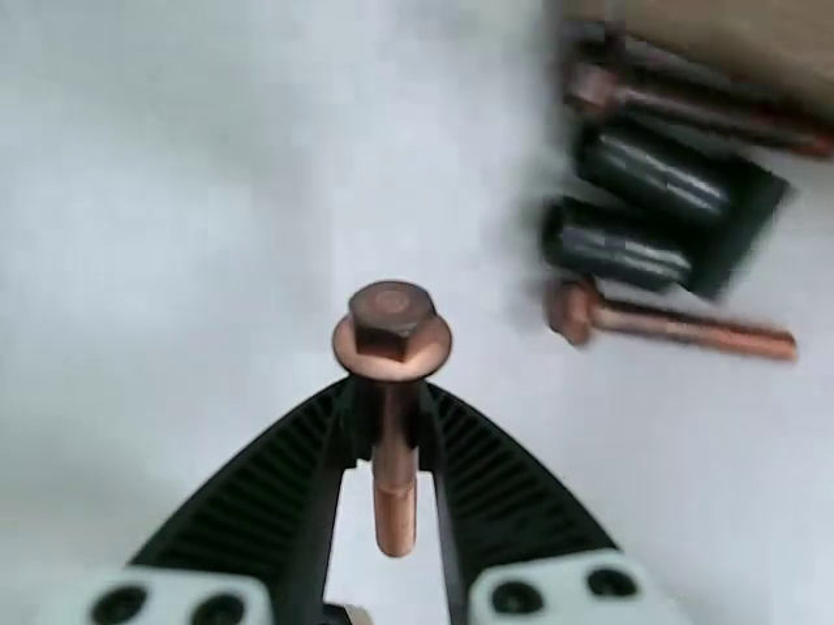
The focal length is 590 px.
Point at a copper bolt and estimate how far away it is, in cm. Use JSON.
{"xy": [577, 306], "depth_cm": 16.6}
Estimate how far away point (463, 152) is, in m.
0.162
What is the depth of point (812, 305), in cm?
17.9
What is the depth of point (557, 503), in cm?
9.2
